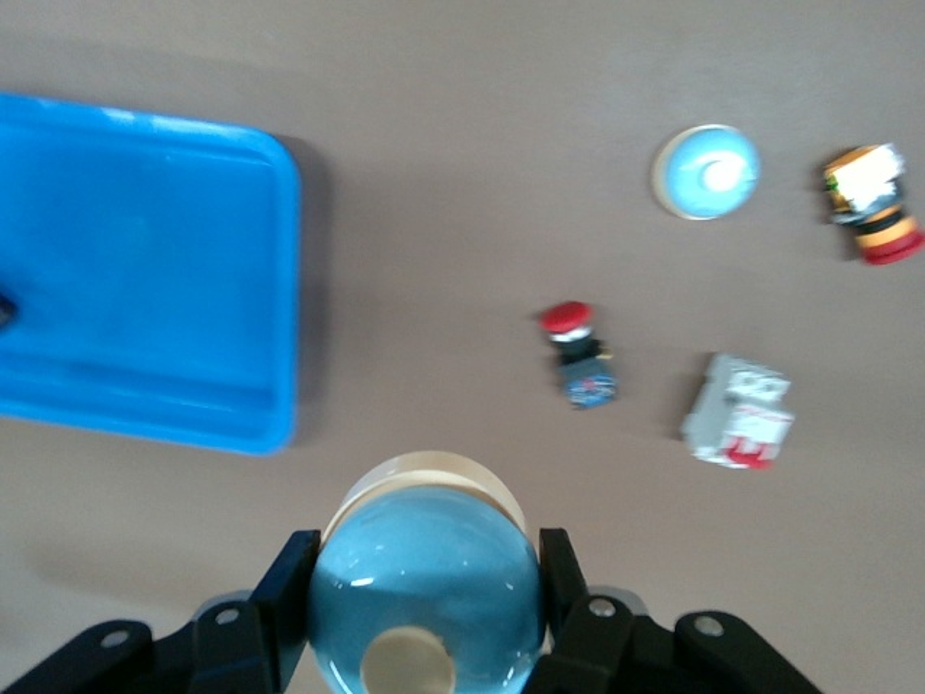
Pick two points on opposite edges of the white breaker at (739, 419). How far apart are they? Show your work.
Actual span ≈ 8.1 cm
Opposite edges: (719, 465), (763, 366)
Span in pixels = sqrt((763 - 719)^2 + (465 - 366)^2) = 108 px
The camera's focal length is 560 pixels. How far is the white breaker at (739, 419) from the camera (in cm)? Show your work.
Distance = focal length * actual span / span in pixels = 560 * 8.1 / 108 = 42.0 cm
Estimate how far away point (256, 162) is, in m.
0.418
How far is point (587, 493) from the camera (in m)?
0.497
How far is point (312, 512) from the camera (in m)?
0.530
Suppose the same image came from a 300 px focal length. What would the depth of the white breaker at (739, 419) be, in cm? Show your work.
Distance = focal length * actual span / span in pixels = 300 * 8.1 / 108 = 22.5 cm
